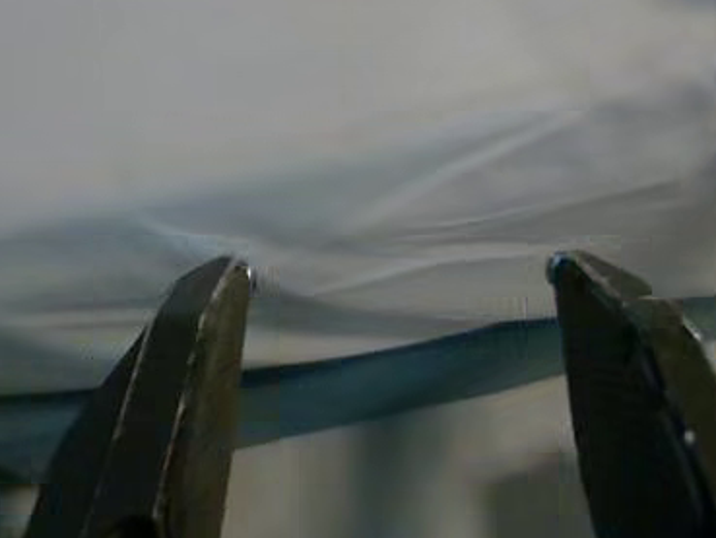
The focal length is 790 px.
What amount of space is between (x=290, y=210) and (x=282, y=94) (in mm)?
50

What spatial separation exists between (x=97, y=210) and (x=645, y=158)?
222mm

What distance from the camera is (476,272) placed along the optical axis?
35.4 centimetres

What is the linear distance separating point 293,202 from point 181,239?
0.05 metres

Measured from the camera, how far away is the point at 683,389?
7.8cm

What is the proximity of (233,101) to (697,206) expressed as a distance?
209mm

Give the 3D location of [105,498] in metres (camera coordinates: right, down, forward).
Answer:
(-0.021, 0.019, 0.069)

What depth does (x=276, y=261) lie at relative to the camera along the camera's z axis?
0.32 m

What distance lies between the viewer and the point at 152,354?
8.2cm

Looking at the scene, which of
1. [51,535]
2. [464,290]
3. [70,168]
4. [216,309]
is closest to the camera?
[51,535]

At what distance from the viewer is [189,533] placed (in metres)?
0.08

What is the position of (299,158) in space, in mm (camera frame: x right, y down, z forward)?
(-23, -44, 314)

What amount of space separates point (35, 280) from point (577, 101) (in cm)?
22.8

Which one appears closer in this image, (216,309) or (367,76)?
(216,309)

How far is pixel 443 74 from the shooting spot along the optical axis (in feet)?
1.07

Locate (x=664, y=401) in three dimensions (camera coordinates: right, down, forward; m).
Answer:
(0.029, 0.012, 0.077)

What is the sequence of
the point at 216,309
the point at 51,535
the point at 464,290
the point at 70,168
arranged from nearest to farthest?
the point at 51,535
the point at 216,309
the point at 70,168
the point at 464,290

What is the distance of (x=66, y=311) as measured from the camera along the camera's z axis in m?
0.33

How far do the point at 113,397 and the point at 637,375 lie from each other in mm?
53

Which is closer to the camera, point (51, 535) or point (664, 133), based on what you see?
point (51, 535)

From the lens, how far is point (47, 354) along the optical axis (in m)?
0.35

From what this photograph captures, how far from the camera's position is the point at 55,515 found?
0.07 meters
